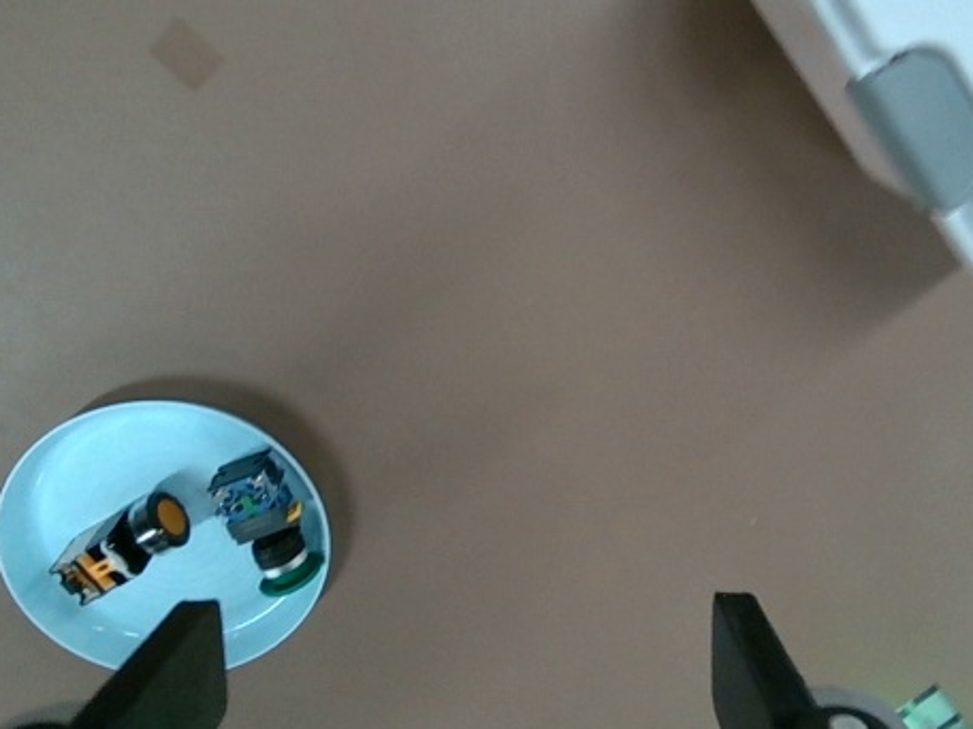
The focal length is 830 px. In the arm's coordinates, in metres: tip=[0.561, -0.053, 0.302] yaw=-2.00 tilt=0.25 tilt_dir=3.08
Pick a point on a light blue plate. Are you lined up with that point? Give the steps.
Light blue plate: pixel (114, 455)
Spot straight below the gripper: (451, 235)
Offset right in the image ≈ -0.199 m
Offset up in the image ≈ -0.120 m
Image right, in the arm's axes = (cos(yaw), sin(yaw)) = (cos(-2.00), sin(-2.00)) = (-0.416, -0.909)
Image up, in the arm's axes = (-sin(yaw), cos(yaw)) = (0.909, -0.416)
Move = offset right × image right + offset up × image up = -0.199 × (-0.416, -0.909) + (-0.120) × (0.909, -0.416) = (-0.026, 0.231) m
Target = tip + move = (0.561, -0.053) + (-0.026, 0.231) = (0.535, 0.178) m
Length of the move = √((-0.026)² + 0.231²) = 0.232 m
Lined up (within 0.02 m)? 0.232 ≥ 0.02, so no
